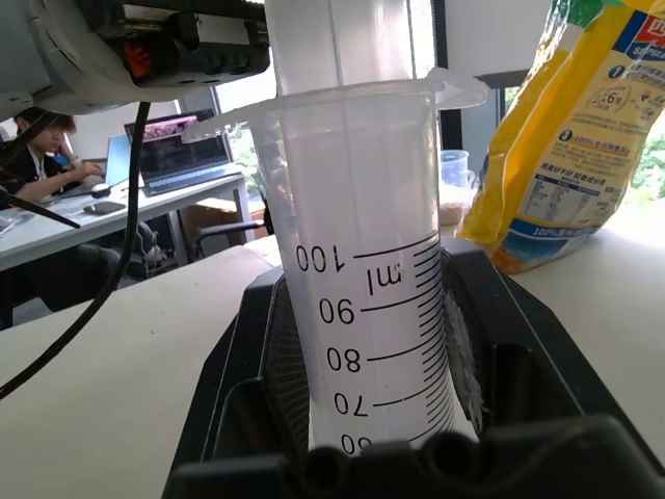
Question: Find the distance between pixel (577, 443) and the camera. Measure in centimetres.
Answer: 5.5 centimetres.

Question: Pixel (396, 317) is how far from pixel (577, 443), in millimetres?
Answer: 32 millimetres.

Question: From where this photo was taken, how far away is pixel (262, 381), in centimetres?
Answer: 6.1 centimetres.

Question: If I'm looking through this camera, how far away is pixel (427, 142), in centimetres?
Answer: 7.2 centimetres.

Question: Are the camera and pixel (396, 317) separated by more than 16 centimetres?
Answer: Nope.

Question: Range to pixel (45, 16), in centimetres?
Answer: 13.3 centimetres.

